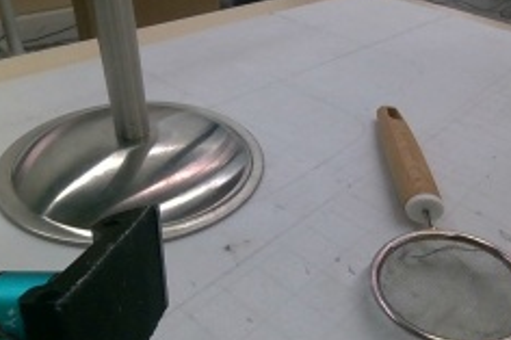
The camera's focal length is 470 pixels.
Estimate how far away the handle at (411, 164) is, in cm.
26.3
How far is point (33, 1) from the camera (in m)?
2.230
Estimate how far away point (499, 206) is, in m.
0.273
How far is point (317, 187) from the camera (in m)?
0.271
